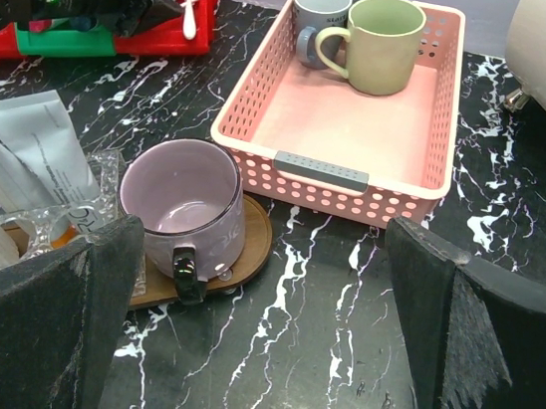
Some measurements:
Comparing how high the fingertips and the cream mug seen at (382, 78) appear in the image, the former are lower.
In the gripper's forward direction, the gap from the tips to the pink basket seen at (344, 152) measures 9.5 inches.
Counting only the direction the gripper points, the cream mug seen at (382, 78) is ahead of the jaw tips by 13.0 inches.
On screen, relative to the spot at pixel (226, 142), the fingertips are lower.
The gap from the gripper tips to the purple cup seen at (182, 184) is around 9.2 inches.
